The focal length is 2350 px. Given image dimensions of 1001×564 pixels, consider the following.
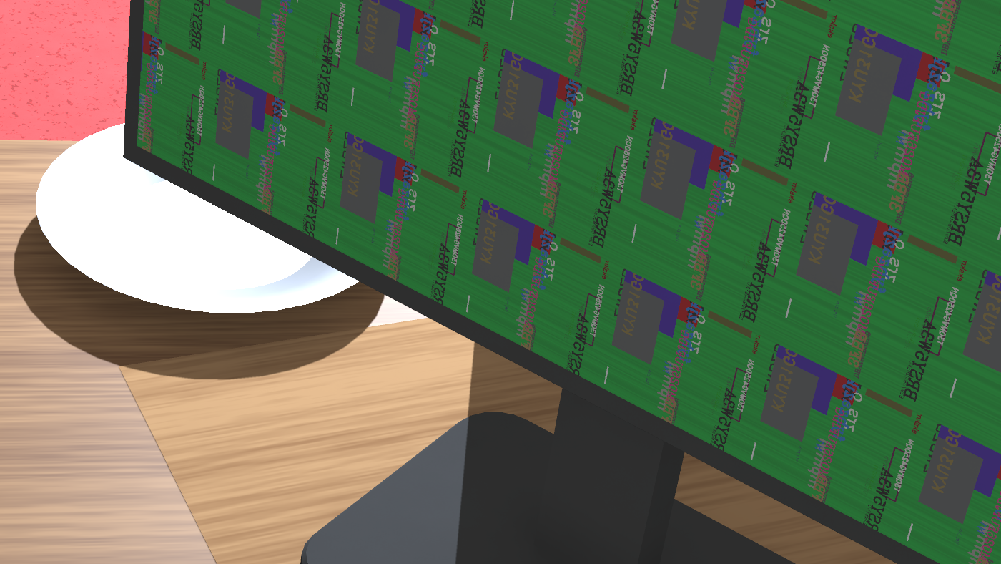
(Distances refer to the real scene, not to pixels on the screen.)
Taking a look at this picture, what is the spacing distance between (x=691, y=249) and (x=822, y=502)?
0.399ft

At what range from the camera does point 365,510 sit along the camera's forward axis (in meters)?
1.128

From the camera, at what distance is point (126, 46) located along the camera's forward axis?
2691 mm

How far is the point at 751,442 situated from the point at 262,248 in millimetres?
397

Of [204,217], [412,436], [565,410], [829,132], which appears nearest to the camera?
[829,132]

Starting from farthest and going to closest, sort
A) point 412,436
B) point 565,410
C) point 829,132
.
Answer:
point 412,436 → point 565,410 → point 829,132

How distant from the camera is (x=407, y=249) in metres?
1.076

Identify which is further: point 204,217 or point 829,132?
point 204,217

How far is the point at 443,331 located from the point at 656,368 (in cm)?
27.2

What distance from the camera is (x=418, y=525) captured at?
1.124 metres

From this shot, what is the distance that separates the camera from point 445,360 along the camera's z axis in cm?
125.2

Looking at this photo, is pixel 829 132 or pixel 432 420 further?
pixel 432 420

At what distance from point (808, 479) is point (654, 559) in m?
0.134

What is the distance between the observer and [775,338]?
38.36 inches

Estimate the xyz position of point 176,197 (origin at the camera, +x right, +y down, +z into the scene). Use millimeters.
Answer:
(-184, -48, 1339)

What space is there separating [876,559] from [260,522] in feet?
0.997

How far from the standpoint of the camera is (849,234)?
931 millimetres

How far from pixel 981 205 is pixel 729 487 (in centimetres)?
33.8

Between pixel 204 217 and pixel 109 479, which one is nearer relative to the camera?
pixel 109 479

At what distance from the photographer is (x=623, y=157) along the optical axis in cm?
98.1

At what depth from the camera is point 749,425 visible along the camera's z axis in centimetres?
100.2

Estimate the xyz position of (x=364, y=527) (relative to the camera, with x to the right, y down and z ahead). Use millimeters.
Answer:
(-65, 116, 1118)

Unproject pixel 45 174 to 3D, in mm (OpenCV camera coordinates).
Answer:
(-254, -60, 1312)
